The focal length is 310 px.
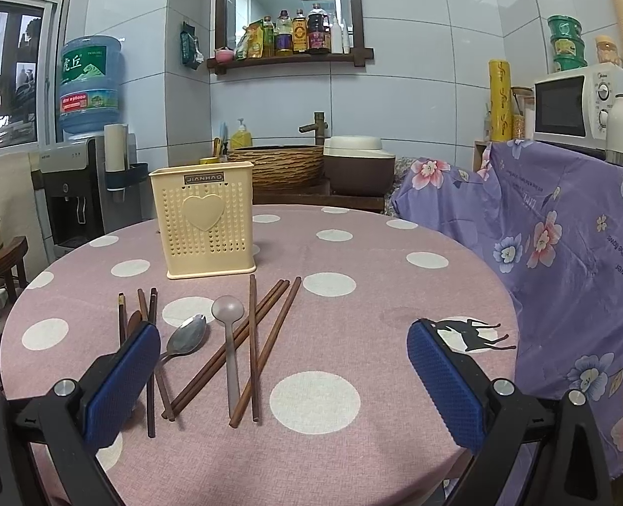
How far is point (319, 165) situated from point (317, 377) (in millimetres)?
931

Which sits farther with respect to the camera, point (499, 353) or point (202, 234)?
point (202, 234)

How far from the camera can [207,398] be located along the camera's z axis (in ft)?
0.723

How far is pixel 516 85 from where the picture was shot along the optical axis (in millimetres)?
1005

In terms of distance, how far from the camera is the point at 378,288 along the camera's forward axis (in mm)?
400

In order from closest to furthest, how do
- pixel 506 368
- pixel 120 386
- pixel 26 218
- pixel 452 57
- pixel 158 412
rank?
pixel 120 386, pixel 158 412, pixel 506 368, pixel 26 218, pixel 452 57

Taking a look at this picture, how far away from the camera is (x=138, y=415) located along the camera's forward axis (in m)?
0.190

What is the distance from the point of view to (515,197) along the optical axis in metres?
0.882

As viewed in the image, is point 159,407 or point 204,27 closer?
point 159,407

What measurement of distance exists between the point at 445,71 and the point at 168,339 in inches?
58.15

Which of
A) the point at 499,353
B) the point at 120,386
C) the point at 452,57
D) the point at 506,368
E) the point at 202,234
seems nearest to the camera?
the point at 120,386

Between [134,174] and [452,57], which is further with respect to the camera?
[452,57]

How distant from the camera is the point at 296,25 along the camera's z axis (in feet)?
3.529

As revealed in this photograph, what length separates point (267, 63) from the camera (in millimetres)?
1199

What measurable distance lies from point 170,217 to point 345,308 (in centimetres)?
25.7

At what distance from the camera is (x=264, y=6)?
1.119 meters

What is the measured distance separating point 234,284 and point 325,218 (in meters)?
0.353

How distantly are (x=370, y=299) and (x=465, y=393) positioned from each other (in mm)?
306

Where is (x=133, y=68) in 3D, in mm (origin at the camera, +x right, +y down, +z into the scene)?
(-702, -739, 916)

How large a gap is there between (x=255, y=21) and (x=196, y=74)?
40.2 centimetres

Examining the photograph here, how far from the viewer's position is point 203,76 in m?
1.209

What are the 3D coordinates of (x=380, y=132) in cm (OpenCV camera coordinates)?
(32.2, -54.2, 129.7)

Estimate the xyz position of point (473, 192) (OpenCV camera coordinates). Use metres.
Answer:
(0.533, -0.189, 0.888)
